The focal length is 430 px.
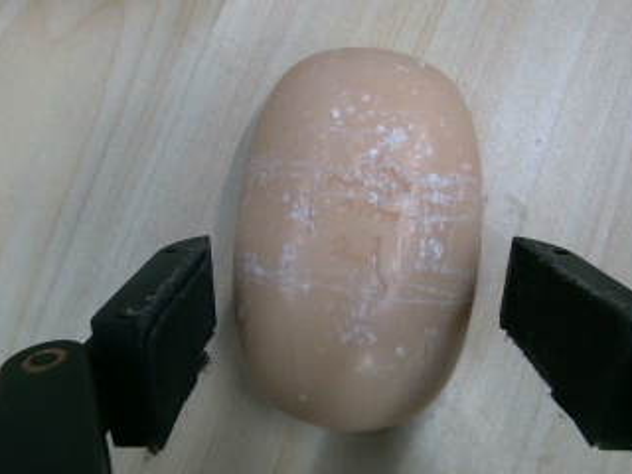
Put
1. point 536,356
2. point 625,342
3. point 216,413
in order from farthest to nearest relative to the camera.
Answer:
point 216,413 → point 536,356 → point 625,342

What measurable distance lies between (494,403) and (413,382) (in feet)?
0.127

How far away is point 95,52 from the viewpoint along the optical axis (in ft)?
0.403

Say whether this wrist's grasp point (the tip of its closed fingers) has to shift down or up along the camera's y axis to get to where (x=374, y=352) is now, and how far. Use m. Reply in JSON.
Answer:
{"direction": "down", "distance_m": 0.017}

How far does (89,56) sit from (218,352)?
0.092 meters

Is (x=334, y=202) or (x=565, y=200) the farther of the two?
(x=565, y=200)

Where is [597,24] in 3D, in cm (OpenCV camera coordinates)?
(8.3, -6.2, 12.3)

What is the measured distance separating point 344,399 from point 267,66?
0.300 feet

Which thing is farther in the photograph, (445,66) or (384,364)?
(445,66)

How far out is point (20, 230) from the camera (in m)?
0.119

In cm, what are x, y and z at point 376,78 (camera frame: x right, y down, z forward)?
(1.4, -3.6, 9.7)

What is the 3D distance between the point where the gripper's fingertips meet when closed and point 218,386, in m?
0.050

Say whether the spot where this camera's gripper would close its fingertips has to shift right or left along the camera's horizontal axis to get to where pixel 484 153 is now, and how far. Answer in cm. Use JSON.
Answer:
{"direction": "right", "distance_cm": 3.7}

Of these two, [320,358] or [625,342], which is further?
[320,358]

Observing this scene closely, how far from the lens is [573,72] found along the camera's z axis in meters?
0.122

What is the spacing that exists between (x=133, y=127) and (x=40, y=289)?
0.051 meters

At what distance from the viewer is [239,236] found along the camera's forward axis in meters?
0.098

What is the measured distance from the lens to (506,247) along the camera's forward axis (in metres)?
0.119

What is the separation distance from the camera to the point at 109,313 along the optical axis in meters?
0.066

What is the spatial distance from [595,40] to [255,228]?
114 millimetres

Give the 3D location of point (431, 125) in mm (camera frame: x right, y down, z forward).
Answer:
(26, -25, 94)

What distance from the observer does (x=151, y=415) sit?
6.6 cm

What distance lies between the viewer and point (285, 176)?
0.309ft

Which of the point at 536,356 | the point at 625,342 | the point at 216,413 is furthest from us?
the point at 216,413

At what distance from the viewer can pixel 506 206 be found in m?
0.120

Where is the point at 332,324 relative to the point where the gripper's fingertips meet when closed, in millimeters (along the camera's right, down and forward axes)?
(-8, 11, -23)

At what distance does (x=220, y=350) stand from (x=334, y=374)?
4.0 centimetres
